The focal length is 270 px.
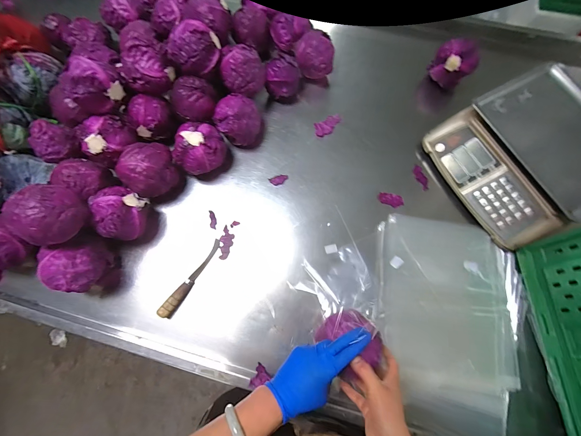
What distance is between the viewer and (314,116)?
0.741m

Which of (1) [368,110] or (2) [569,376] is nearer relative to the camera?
(2) [569,376]

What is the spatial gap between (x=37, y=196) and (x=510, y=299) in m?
0.982

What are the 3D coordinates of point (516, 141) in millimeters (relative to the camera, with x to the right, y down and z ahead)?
(595, -202, 699)

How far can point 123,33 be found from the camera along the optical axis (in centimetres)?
69.9

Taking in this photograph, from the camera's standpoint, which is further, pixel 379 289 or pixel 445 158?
pixel 445 158

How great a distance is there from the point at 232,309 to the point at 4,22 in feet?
2.817

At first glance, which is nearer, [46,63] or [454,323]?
[454,323]

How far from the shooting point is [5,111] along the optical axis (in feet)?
2.049

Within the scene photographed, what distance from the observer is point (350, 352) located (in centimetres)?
41.9

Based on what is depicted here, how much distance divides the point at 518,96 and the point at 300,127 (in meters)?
0.515

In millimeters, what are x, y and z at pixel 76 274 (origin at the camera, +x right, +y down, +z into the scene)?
(-420, 112, 522)

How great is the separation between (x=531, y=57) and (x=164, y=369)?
1.803 meters

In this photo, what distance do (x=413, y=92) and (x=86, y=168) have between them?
888mm

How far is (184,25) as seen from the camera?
1.935 feet

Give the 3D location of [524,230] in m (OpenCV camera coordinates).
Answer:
(0.525, 0.029, 0.597)

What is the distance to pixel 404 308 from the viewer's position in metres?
0.585

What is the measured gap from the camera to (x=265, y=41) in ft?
2.529

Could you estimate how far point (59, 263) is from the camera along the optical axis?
51.4 centimetres

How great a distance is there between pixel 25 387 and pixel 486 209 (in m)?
1.909

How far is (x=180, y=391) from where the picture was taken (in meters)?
1.202
